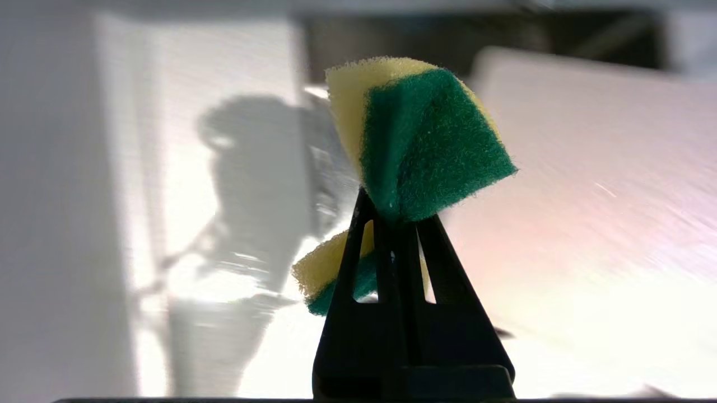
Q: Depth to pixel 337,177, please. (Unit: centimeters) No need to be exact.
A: 42 cm
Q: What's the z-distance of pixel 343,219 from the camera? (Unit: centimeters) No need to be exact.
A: 41 cm
